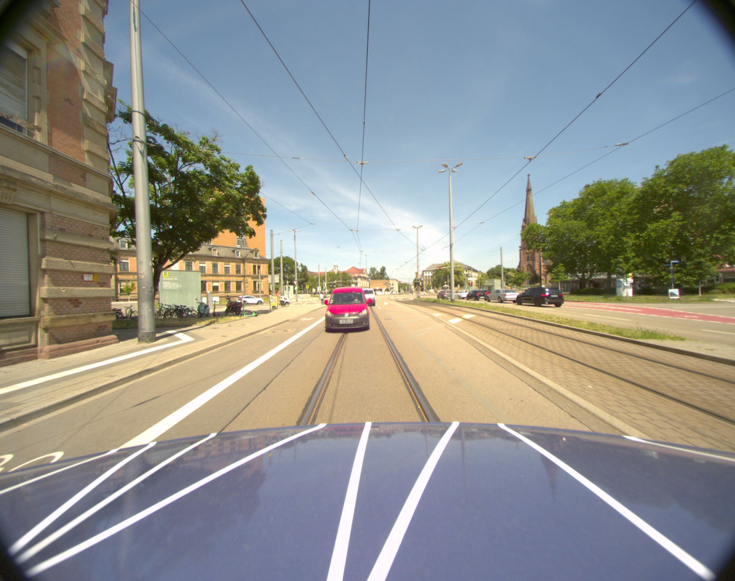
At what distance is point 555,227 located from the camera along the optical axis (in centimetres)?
4890

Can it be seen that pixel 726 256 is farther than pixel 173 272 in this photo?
Yes

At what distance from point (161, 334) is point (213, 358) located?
5602 mm

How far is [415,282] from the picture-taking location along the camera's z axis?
43.3m

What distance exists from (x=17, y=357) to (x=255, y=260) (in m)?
65.8

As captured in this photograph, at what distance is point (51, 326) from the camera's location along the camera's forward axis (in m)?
5.98

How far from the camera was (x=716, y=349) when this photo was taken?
671cm

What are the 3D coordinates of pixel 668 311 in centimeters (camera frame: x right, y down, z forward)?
(1987, 121, 1710)

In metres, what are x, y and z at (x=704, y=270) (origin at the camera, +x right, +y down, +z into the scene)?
(38.10, -2.58, 29.29)

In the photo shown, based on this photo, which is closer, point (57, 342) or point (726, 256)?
point (57, 342)

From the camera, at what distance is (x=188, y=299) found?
25.9 meters

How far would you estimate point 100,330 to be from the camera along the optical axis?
7175 mm

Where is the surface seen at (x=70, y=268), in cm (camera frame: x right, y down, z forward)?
(-743, -61, 643)

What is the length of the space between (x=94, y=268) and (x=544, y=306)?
2812 cm

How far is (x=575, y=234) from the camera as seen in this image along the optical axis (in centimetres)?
4300

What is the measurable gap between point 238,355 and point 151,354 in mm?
2203

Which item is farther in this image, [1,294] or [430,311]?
[430,311]

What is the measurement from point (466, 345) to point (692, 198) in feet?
157

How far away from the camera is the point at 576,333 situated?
8.71m

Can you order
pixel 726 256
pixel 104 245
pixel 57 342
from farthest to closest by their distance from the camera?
pixel 726 256, pixel 104 245, pixel 57 342

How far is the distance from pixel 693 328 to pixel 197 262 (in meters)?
71.1

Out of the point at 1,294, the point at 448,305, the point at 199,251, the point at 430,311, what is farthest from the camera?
the point at 448,305

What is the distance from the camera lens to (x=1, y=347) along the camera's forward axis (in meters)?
5.30
